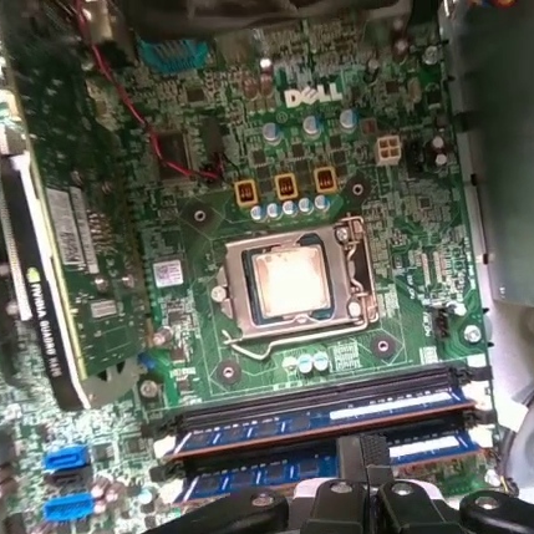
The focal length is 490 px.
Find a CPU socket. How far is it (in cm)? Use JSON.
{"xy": [301, 285], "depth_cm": 23.0}
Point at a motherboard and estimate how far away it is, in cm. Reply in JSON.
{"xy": [240, 198], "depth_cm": 22.9}
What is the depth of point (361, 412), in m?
0.221
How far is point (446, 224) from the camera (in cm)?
23.4
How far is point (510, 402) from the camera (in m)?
0.243
